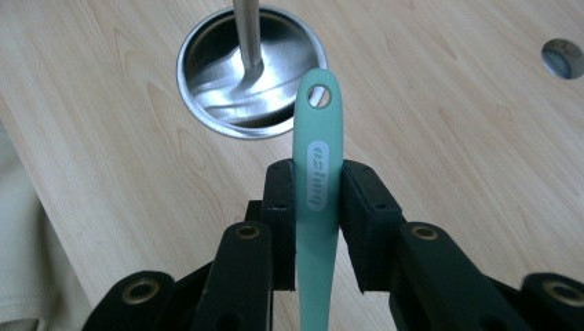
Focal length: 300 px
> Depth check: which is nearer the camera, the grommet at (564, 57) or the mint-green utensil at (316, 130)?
The mint-green utensil
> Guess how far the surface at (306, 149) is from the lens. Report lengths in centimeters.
About 9.7 cm
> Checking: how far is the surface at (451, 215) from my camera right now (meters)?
About 0.272 m
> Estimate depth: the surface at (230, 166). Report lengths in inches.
About 10.7 in
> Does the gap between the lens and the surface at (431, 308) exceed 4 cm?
Yes
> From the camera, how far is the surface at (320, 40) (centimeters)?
About 30.3 cm
